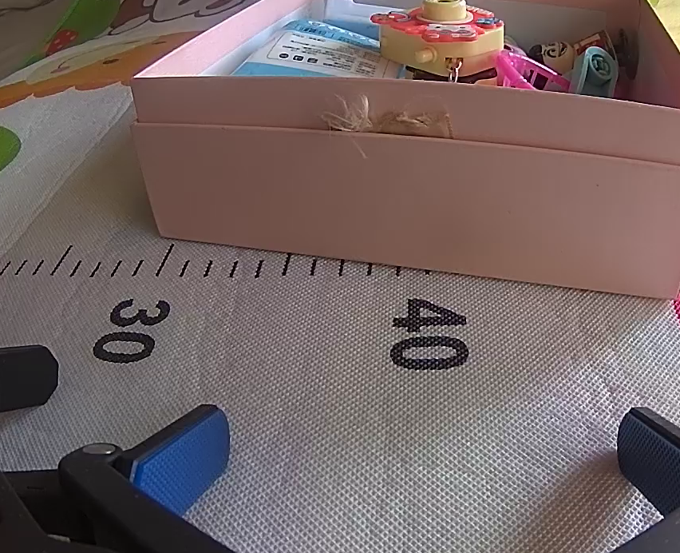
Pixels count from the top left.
Query: Is point column 171, row 145 nearer to the point the photo was taken from than point column 41, row 375?
Result: no
Query: Is point column 577, row 15 nearer to the point the photo was taken from than point column 344, row 141?
Result: no
Query: Is point column 643, row 379 nearer to the point the photo was taken from than point column 41, row 508?
Result: no
Query: At what distance from the camera does point column 253, row 171 appear, in centimeters?
Result: 20.2
Query: How far apart are point column 643, row 379 and point column 41, row 508 in real space, point to point, in centimeters?
Result: 15.8
